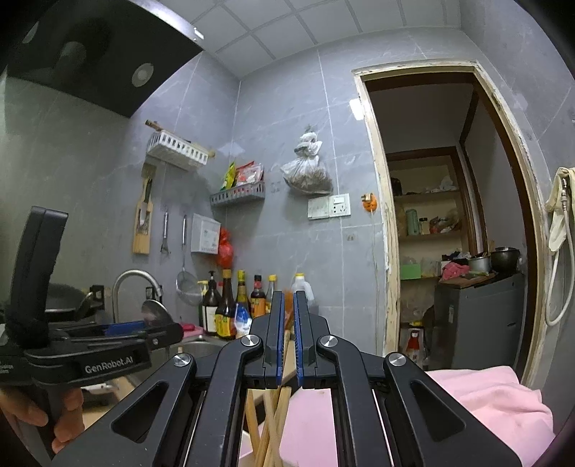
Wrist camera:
Given the point at (415,129) and the point at (311,300), the farther one from the lens is the point at (415,129).
The extra depth of the point at (275,135) over the point at (180,226) is 0.170m.
In camera coordinates, the point at (425,347) has a depth of 1.299m.
The z-distance from the camera to the point at (207,123) is 1.007m.
The point at (209,254) is at a depth of 0.986m.
Going straight from the point at (209,254) to the point at (311,300) covers 0.521m.
The actual distance between the point at (207,123) and the point at (415,129) is close to 1.755m.
